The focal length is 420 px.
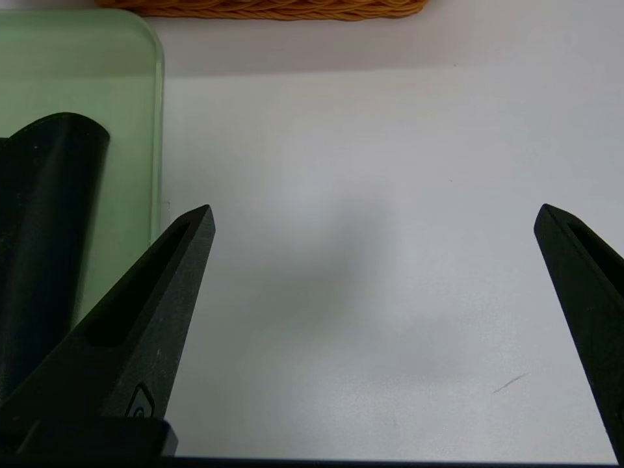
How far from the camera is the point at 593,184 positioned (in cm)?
26.5

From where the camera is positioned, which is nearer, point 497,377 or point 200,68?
point 497,377

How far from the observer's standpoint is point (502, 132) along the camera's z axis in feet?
0.901

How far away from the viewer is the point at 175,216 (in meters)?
0.261

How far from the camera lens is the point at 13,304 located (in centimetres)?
20.8

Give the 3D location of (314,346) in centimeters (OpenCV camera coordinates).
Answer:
(0.2, 6.5, 24.2)

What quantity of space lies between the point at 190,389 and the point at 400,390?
0.383 ft

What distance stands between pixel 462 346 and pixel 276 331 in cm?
10.8

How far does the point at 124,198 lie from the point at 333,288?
13.8 cm

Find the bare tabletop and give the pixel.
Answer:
(405, 162)

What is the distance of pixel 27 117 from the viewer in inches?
10.80

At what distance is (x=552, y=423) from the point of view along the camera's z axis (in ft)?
0.753

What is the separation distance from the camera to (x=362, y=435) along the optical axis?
230mm

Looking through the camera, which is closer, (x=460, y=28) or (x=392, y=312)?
(x=392, y=312)

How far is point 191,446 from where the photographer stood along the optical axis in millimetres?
230

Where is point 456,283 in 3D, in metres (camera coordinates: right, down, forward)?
(0.088, 0.030, 0.250)

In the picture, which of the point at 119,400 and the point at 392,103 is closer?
the point at 119,400

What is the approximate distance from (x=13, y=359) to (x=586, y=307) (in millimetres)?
234
